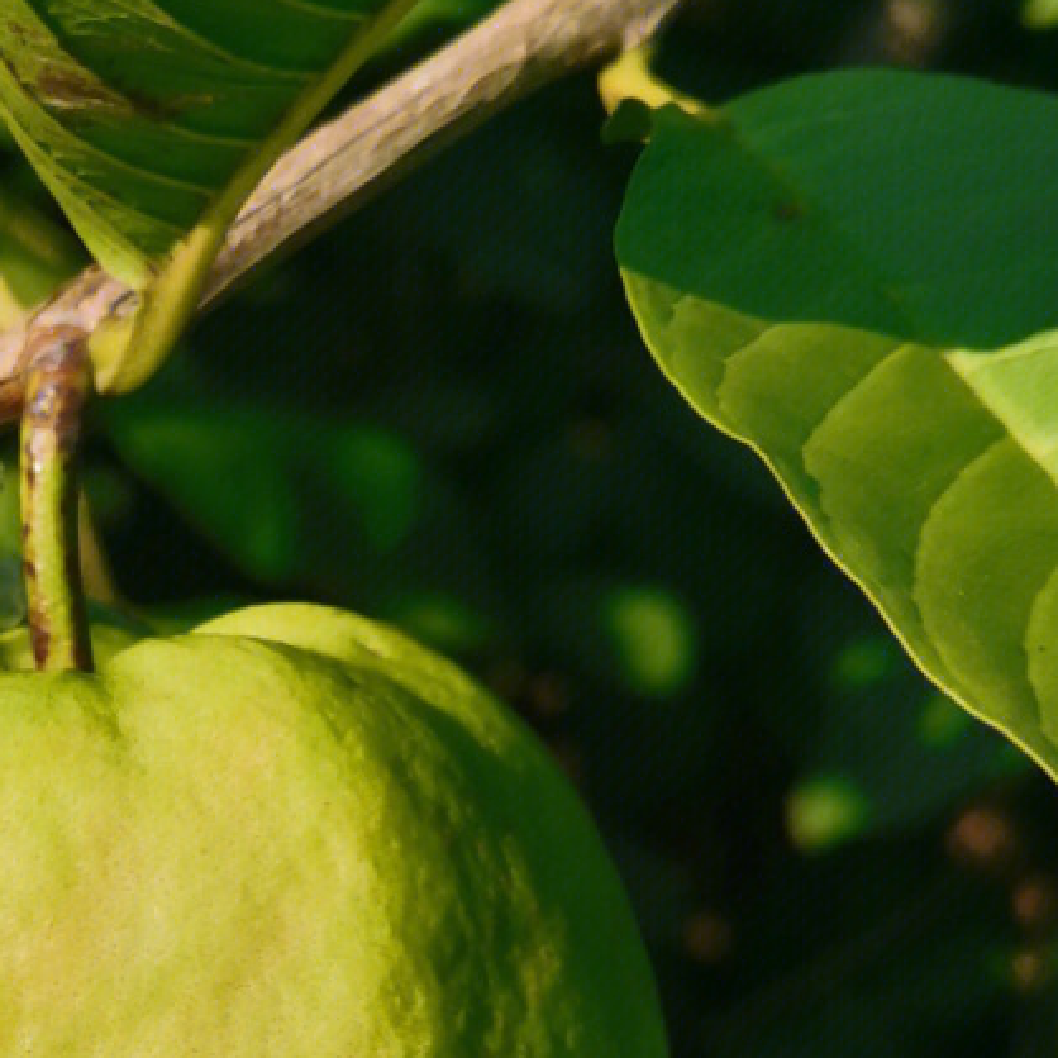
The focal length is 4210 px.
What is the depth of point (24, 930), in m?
0.286
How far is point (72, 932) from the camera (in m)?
0.286
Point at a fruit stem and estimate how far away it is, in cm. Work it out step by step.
Position in the image: (54, 512)
Endpoints: (56, 350), (56, 669)
Apparent size = 669 - 350 = 319 px
Actual size ≈ 2.3 cm
Distance from the camera = focal length · actual size / apparent size = 4210 · 2.3 / 319 = 30.4 cm
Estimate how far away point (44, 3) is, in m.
0.264
